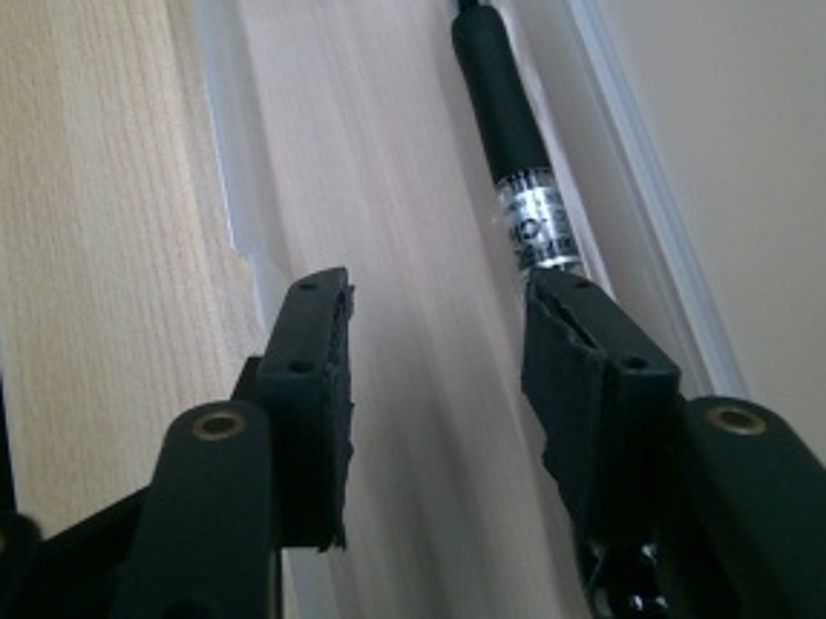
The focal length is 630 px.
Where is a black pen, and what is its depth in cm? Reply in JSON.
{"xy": [531, 202], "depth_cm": 10.2}
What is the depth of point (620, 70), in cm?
13.9
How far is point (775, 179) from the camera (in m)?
0.130
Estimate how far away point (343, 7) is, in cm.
14.7
